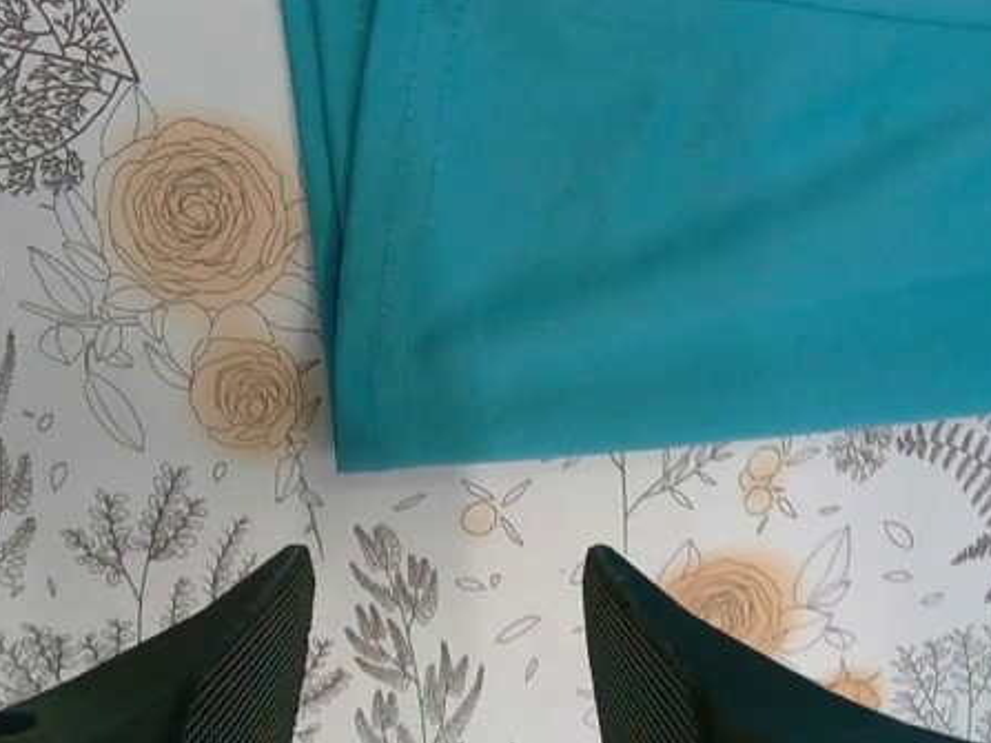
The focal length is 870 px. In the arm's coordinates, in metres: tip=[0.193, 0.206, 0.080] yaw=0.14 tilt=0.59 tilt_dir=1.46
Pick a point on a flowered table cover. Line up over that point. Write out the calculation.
Flowered table cover: at (36, 384)
Where the gripper would land: (407, 457)
Gap right in the picture: about -0.082 m
Gap up in the picture: about 0.019 m
Picture right, in the arm's axes = (cos(yaw), sin(yaw)) = (cos(0.14), sin(0.14)) = (0.990, 0.140)
Picture up, in the arm's axes = (-sin(yaw), cos(yaw)) = (-0.140, 0.990)
Move = gap right * picture right + gap up * picture up = -0.082 * (0.990, 0.140) + 0.019 * (-0.140, 0.990) = (-0.084, 0.007) m
New position = tip + move = (0.193, 0.206) + (-0.084, 0.007) = (0.109, 0.213) m
Length of the move = sqrt((-0.084)^2 + 0.007^2) = 0.084 m
Lined up before moving (within 0.02 m)? 0.084 >= 0.02, so no
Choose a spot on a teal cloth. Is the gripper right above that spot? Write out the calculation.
Teal cloth: at (661, 176)
Where the gripper would land: (407, 457)
Gap right in the picture: about 0.059 m
Gap up in the picture: about 0.064 m
Picture right, in the arm's axes = (cos(yaw), sin(yaw)) = (cos(0.14), sin(0.14)) = (0.990, 0.140)
Picture up, in the arm's axes = (-sin(yaw), cos(yaw)) = (-0.140, 0.990)
Move = gap right * picture right + gap up * picture up = 0.059 * (0.990, 0.140) + 0.064 * (-0.140, 0.990) = (0.049, 0.072) m
New position = tip + move = (0.193, 0.206) + (0.049, 0.072) = (0.242, 0.278) m
Length of the move = sqrt(0.049^2 + 0.072^2) = 0.087 m
Lined up (within 0.02 m)? 0.087 >= 0.02, so no
